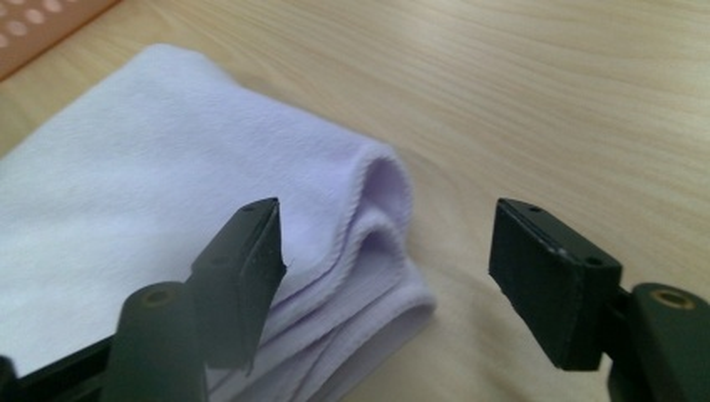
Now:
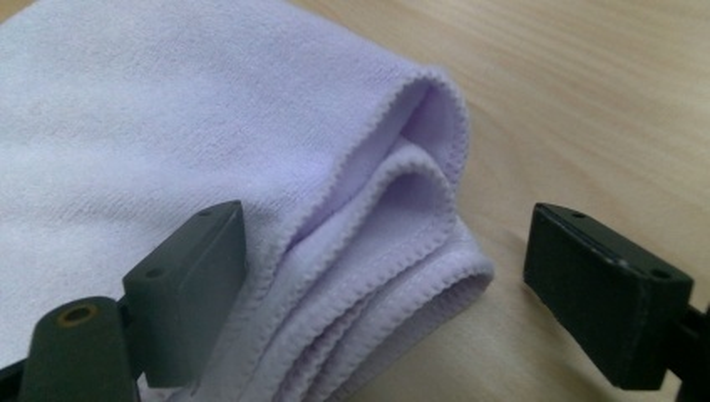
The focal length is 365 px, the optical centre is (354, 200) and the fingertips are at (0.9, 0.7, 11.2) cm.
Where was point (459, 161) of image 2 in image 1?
[405, 216]
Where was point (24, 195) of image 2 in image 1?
[65, 261]
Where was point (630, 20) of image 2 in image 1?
[549, 80]
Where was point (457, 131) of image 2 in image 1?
[403, 194]
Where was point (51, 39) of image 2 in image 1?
[81, 135]
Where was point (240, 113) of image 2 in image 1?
[232, 186]
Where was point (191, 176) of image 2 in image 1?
[195, 238]
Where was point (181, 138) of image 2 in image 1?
[187, 208]
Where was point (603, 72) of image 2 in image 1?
[528, 126]
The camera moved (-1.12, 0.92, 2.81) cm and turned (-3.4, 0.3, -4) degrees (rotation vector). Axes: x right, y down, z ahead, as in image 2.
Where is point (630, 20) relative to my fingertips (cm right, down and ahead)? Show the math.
Match in image 1: (549, 80)
Lens distortion: small
Corrected for the turn = (549, 80) rotated by (3.4, -0.3, 4) degrees = (559, 70)
Shift in x = 559 - 630 = -71 px
Pixels from centre = 559 - 354 = 205 px
Depth = (focal length * move right - pixels from centre * move ahead) / shift = (365 * (-1.12) - 205 * 2.81) / (-71) = (-408.8 - 576.05) / (-71) = -984.85 / (-71) = 13.9 cm
Right of the camera = (x - centre x) * depth / focal length = (630 - 354) * 13.9 / 365 = 10.5 cm
Down from the camera = (y - centre y) * depth / focal length = (20 - 200) * 13.9 / 365 = -6.9 cm
Offset = (right, down, depth) - fingertips = (10.5, -6.9, 13.9) - (0.9, 0.7, 11.2) = (9.6, -7.6, 2.7) cm
Would closing now pinch that exact spot? no
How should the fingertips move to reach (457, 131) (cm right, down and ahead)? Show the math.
Match in image 1: (403, 194)
Lens distortion: small
Corrected for the turn = (403, 194) rotated by (3.4, -0.3, 4) degrees = (402, 176)
Shift in x = 402 - 457 = -55 px
Pixels from centre = 402 - 354 = 48 px
Depth = (focal length * move right - pixels from centre * move ahead) / shift = (365 * (-1.12) - 48 * 2.81) / (-55) = (-408.8 - 134.88) / (-55) = -543.68 / (-55) = 9.9 cm
Right of the camera = (x - centre x) * depth / focal length = (457 - 354) * 9.9 / 365 = 2.8 cm
Down from the camera = (y - centre y) * depth / focal length = (131 - 200) * 9.9 / 365 = -1.9 cm
Offset = (right, down, depth) - fingertips = (2.8, -1.9, 9.9) - (0.9, 0.7, 11.2) = (1.9, -2.6, -1.3) cm
Would closing now pinch that exact spot? no
